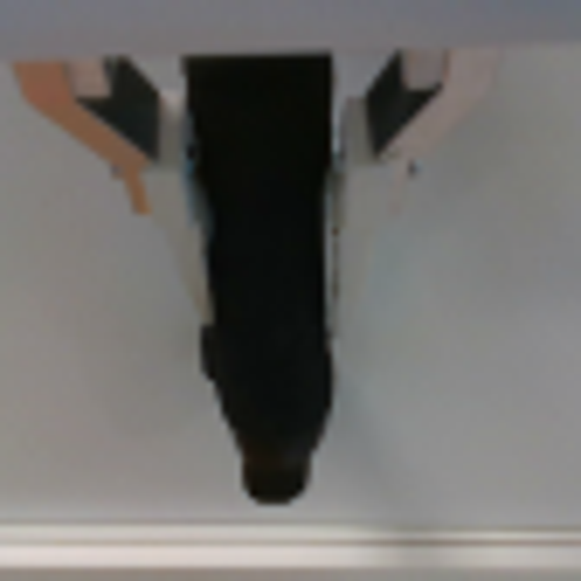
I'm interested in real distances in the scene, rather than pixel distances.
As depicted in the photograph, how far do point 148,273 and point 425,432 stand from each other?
197 mm

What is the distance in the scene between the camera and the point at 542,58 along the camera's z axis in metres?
0.330

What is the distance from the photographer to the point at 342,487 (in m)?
0.494

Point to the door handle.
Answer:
(280, 293)

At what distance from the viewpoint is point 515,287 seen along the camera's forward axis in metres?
0.397

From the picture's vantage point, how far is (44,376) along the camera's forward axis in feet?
1.464

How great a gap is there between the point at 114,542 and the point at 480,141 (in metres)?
0.367

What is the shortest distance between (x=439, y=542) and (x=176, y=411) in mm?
199

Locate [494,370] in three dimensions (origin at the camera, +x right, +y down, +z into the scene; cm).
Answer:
(11.6, 4.6, 42.9)

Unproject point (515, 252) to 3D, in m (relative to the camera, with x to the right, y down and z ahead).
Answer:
(0.115, -0.021, 0.385)

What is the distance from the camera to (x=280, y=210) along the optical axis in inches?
7.15

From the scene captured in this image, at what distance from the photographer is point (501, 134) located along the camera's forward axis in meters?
0.348

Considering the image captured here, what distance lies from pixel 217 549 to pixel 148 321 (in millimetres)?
187

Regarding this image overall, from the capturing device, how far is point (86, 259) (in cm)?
40.5

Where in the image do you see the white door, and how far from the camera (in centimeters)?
[487, 349], 42.0 centimeters

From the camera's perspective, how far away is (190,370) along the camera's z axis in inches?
17.54
